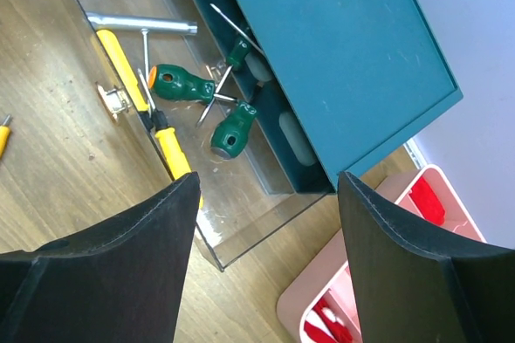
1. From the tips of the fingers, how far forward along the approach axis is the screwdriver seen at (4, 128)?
14.2 cm
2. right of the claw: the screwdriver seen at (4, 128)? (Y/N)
N
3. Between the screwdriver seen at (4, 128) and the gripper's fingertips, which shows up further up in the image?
the screwdriver seen at (4, 128)
